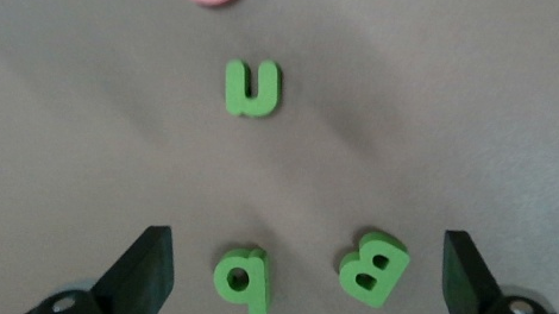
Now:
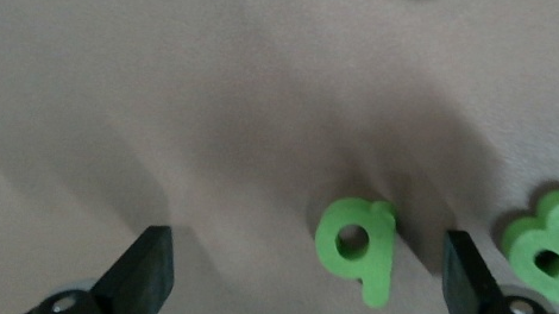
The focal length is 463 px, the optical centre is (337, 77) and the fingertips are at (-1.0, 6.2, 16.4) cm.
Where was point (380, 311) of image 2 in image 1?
out of view
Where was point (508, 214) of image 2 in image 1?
[341, 250]
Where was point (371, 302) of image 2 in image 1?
out of view
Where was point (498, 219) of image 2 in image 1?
[335, 254]
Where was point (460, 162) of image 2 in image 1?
[305, 218]
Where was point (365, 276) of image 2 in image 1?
[249, 301]
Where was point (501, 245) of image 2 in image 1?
[338, 271]
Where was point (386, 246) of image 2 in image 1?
[261, 279]
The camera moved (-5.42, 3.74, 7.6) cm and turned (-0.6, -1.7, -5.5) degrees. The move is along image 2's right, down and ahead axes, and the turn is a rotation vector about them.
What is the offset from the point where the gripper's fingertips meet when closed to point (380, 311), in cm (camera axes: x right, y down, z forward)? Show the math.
Same point in image 1: out of view, so can't triangulate
Depth by eye ≈ 15.4 cm
Right of the camera = (x - centre x) · depth / focal length = (380 - 337) · 15.4 / 463 = 1.4 cm
Down from the camera = (y - centre y) · depth / focal length = (311 - 77) · 15.4 / 463 = 7.8 cm
Offset = (right, down, depth) - fingertips = (1.4, 7.8, 15.4) - (-1.0, 6.2, 16.4) = (2.4, 1.6, -1.0) cm
Would the fingertips close on that exact spot? maybe
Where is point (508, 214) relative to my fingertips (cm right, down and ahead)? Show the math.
Same point in image 1: (341, 250)
Lens distortion: small
With the camera's turn undone = (341, 250) rotated by (0.6, 1.7, 5.5) degrees = (338, 245)
Parallax in x = 338 - 508 = -170 px
Pixels from centre = 338 - 337 = 1 px
Depth = (focal length · move right - pixels from centre · move ahead) / parallax = (463 · (-5.42) - 1 · 7.6) / (-170) = (-2509.46 - 7.6) / (-170) = -2517.06 / (-170) = 14.8 cm
Right of the camera = (x - centre x) · depth / focal length = (508 - 337) · 14.8 / 463 = 5.5 cm
Down from the camera = (y - centre y) · depth / focal length = (214 - 77) · 14.8 / 463 = 4.4 cm
Offset = (right, down, depth) - fingertips = (5.5, 4.4, 14.8) - (-1.0, 6.2, 16.4) = (6.5, -1.8, -1.6) cm
Would the fingertips close on that exact spot? no
